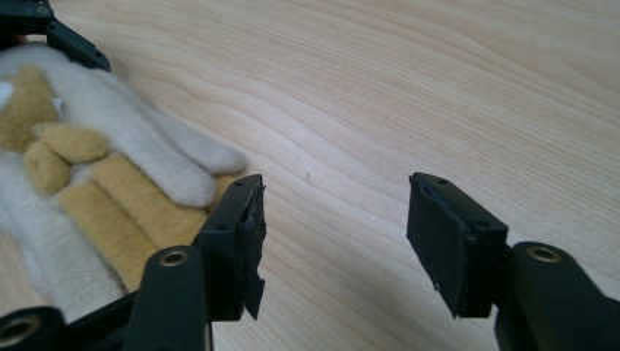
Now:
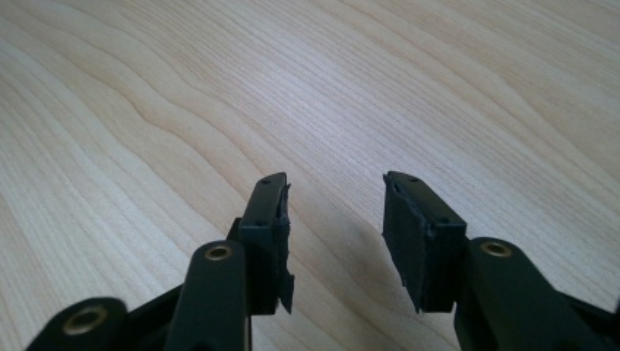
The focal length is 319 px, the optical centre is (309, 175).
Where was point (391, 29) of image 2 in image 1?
[373, 16]
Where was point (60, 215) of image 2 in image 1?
hidden
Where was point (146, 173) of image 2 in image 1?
[206, 132]
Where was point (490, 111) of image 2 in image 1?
[456, 55]
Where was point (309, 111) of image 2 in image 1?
[322, 75]
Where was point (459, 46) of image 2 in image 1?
[426, 18]
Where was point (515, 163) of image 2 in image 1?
[480, 83]
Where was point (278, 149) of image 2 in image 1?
[303, 101]
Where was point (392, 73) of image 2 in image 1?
[379, 42]
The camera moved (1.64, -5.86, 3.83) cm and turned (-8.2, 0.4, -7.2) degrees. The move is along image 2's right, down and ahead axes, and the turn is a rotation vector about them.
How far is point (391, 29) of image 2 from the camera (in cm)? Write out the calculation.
Same point in image 1: (373, 16)
Lens distortion: small
Without the rotation = (373, 16) rotated by (8.2, -0.4, 7.2) degrees = (400, -35)
Disparity in y = -35 − 29 = -64 px
Pixels from centre = -35 − 175 = -210 px
Depth = (focal length × move down − pixels from centre × move ahead) / disparity = (319 × (-5.86) − (-210) × 3.83) / (-64) = (-1869.34 − (-804.3)) / (-64) = -1065.04 / (-64) = 16.6 cm
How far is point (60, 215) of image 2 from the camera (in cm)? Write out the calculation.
Same point in image 1: hidden, so can't triangulate
Depth by eye ≈ 13.8 cm
